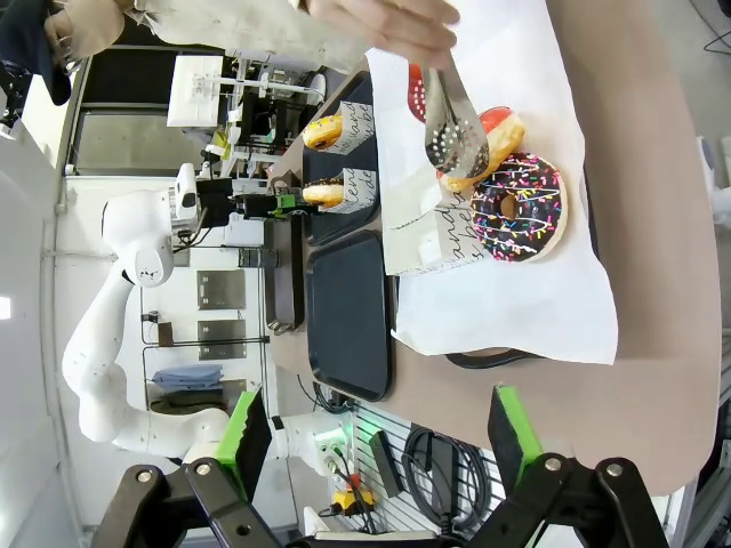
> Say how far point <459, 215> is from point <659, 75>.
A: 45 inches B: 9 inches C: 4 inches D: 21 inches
B: 9 inches
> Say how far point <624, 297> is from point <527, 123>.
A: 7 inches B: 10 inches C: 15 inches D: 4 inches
A: 7 inches
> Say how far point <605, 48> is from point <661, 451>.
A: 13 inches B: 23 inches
A: 13 inches
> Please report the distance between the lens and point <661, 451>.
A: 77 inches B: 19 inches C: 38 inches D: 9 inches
D: 9 inches
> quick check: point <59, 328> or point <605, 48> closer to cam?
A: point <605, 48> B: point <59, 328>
A: point <605, 48>
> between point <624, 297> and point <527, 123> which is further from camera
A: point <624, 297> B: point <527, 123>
B: point <527, 123>
